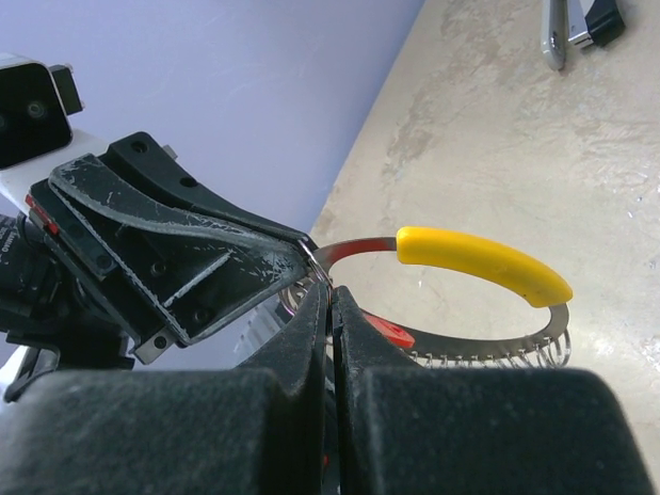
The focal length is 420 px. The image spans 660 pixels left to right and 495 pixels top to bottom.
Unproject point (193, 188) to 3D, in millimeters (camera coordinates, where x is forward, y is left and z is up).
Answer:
(198, 64, 28)

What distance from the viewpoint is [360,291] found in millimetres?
539

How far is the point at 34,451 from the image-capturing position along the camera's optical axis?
0.031 metres

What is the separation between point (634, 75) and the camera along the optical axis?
345 mm

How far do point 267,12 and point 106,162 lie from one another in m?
0.502

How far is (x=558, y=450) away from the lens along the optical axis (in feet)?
0.099

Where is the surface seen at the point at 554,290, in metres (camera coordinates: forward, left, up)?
(0.155, -0.084, -0.016)

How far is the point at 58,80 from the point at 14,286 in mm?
116

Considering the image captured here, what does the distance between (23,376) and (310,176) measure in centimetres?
49.3

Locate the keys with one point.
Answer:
(386,331)

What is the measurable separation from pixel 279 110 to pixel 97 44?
9.89 inches

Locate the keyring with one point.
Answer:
(472, 344)

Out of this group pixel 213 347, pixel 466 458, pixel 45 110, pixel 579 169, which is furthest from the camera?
pixel 213 347

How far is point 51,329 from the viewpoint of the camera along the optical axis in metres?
0.267

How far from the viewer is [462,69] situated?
532 mm

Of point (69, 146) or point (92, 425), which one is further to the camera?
point (69, 146)

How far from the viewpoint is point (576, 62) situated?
39.6 cm

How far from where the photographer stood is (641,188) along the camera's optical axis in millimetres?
309

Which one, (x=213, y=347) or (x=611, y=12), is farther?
(x=213, y=347)
